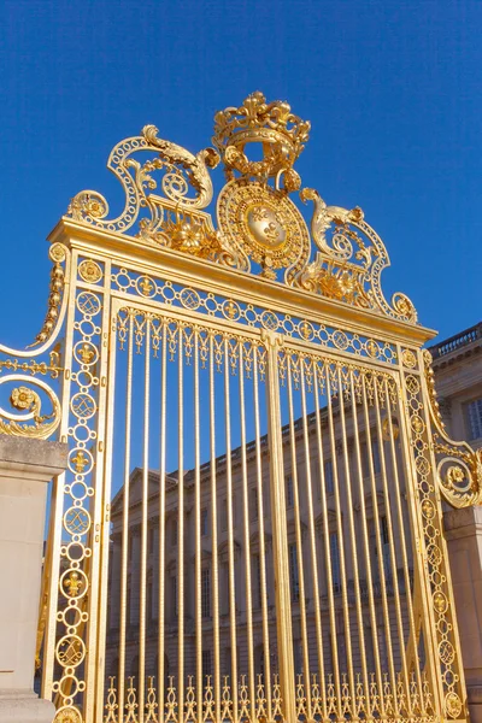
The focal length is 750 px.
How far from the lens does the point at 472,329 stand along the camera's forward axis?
19.6 m

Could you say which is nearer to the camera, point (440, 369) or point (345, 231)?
point (345, 231)

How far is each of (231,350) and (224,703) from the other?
2708mm

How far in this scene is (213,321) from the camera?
6215 mm

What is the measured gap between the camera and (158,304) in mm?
5934

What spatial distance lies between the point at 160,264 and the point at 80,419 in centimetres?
158

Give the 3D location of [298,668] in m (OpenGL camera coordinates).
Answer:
(1.06, -5.70, -13.88)

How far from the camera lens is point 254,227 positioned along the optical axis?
22.6 ft

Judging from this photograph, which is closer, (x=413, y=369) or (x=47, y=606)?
(x=47, y=606)

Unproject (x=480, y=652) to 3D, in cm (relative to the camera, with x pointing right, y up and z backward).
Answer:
(210, -255, -654)

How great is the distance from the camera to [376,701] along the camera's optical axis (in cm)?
583

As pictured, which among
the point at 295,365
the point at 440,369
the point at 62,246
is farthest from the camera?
the point at 440,369

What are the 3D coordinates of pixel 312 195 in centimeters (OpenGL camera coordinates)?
(71, 164, -737)

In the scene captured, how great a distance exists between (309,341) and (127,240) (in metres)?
1.95

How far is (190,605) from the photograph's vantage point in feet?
44.5

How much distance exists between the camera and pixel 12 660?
406 centimetres

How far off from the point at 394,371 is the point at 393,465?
0.98 metres

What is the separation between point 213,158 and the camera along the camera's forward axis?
6.79m

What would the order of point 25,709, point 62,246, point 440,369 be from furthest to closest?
point 440,369
point 62,246
point 25,709

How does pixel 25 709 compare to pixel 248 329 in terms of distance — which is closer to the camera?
pixel 25 709

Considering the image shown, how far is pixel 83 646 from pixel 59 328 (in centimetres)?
215

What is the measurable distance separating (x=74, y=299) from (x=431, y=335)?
12.9ft

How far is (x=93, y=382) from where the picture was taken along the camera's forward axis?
17.4 feet
